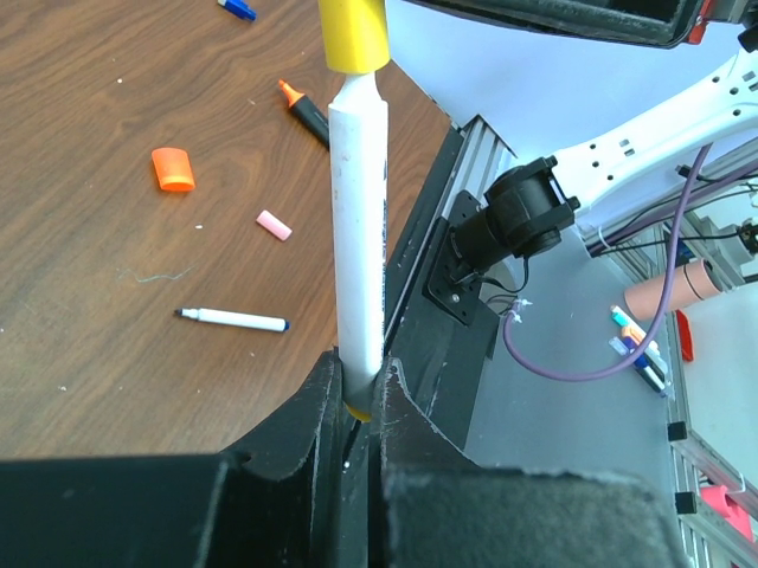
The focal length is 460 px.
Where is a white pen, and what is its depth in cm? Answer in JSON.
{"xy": [214, 316], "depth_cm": 33.9}
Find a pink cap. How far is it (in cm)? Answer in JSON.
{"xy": [267, 219], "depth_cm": 40.2}
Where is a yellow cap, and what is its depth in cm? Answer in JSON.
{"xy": [353, 24], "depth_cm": 8.1}
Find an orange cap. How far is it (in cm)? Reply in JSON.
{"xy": [172, 160], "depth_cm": 35.9}
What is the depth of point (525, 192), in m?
0.457
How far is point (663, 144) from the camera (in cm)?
41.3
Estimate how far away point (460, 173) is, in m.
0.649
